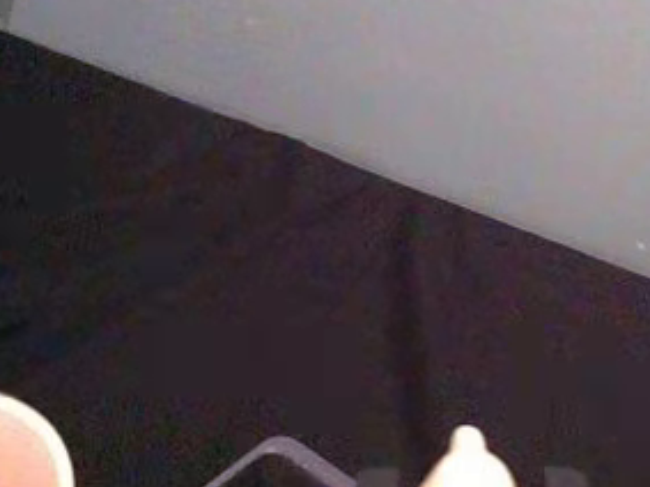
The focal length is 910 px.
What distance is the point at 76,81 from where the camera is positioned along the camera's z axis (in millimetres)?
725

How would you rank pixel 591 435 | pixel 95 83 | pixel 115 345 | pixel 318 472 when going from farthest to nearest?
pixel 95 83 → pixel 115 345 → pixel 591 435 → pixel 318 472

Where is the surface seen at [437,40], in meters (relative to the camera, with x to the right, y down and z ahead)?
(0.061, -0.110, 0.483)

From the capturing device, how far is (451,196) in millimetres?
531

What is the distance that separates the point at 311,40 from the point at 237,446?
275 millimetres

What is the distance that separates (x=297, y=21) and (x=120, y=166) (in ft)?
0.486

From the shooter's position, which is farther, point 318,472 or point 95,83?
point 95,83

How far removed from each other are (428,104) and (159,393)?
8.64 inches

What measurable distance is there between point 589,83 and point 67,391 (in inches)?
11.05

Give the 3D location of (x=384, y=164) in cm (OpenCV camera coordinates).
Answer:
(3.8, -4.9, 56.0)

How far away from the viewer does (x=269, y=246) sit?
49.8 cm

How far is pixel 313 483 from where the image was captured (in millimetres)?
208

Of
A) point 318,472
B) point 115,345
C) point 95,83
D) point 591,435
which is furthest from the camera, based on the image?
point 95,83

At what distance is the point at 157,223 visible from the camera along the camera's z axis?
53.1 centimetres

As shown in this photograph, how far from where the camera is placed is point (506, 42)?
0.451 m

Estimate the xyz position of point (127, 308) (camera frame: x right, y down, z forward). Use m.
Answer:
(-0.097, 0.032, 0.466)

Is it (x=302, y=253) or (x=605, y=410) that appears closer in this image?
(x=605, y=410)

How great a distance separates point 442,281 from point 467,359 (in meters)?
0.060

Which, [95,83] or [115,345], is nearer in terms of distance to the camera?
[115,345]

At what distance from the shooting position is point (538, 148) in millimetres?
467

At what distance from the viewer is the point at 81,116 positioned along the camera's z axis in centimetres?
67.0

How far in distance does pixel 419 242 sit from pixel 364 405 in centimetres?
12.5

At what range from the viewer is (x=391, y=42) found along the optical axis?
50.8 centimetres
